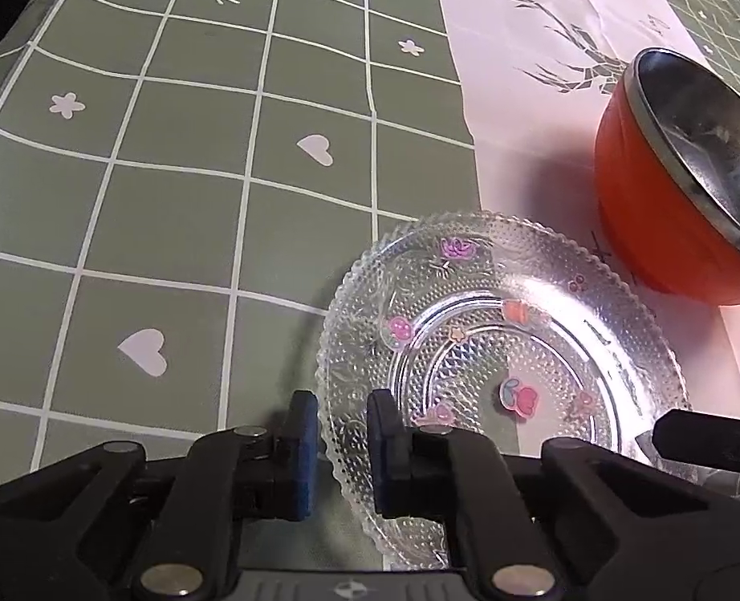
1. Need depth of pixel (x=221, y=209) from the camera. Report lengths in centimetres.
Pixel (x=221, y=209) is at a depth of 20.3 cm.
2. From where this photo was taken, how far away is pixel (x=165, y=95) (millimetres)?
The depth of pixel (x=165, y=95) is 220 mm.
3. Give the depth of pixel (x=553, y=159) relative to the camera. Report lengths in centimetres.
The camera is separated from pixel (x=553, y=159) by 28.8 cm.
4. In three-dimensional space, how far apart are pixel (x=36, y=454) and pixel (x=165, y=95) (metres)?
The direct distance between pixel (x=36, y=454) and pixel (x=165, y=95) works out to 0.147 m.
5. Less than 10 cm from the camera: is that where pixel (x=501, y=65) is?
no
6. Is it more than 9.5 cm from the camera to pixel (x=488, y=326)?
yes
